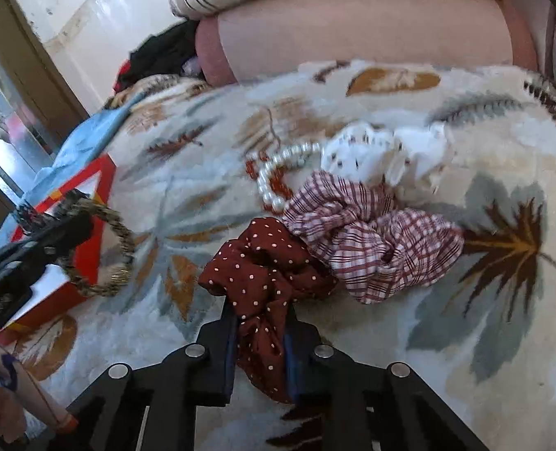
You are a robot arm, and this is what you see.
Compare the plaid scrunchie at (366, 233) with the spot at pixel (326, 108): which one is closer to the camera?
the plaid scrunchie at (366, 233)

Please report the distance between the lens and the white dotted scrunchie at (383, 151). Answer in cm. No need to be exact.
12 cm

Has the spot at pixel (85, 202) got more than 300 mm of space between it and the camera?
no

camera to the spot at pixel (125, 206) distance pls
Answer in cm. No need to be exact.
26 cm

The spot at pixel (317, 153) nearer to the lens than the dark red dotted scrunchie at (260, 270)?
no

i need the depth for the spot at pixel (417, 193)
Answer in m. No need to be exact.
0.13 m

